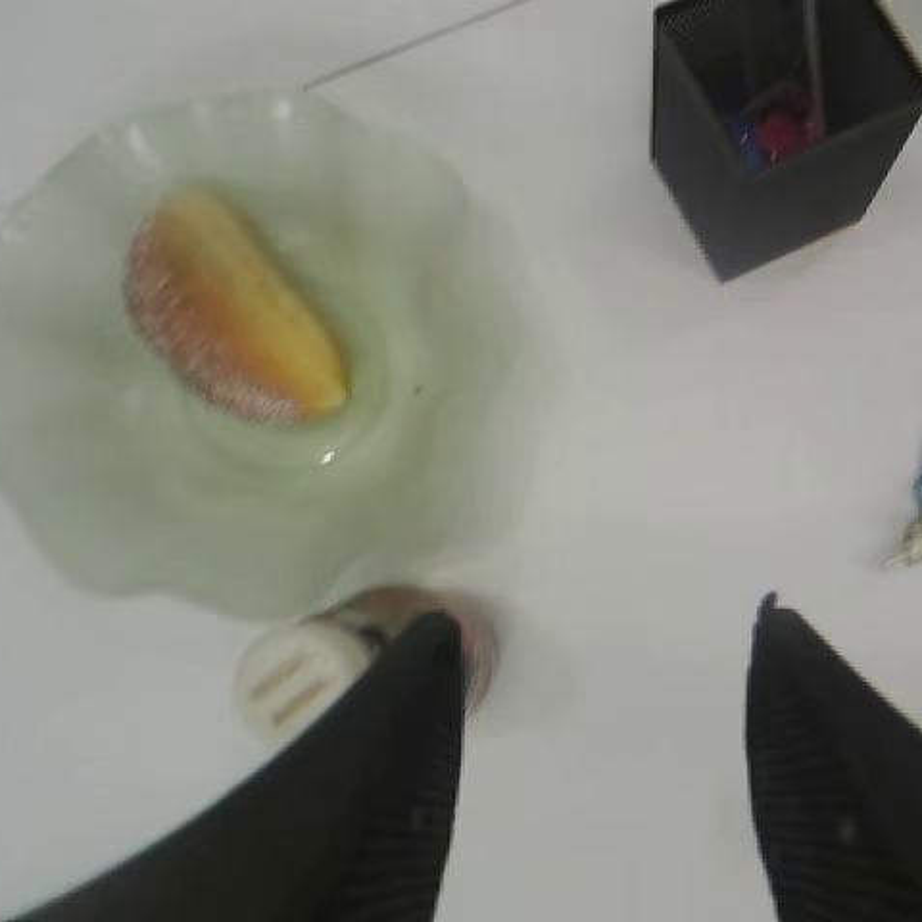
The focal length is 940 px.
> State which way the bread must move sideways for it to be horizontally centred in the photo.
right
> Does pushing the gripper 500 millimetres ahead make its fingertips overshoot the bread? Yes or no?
yes
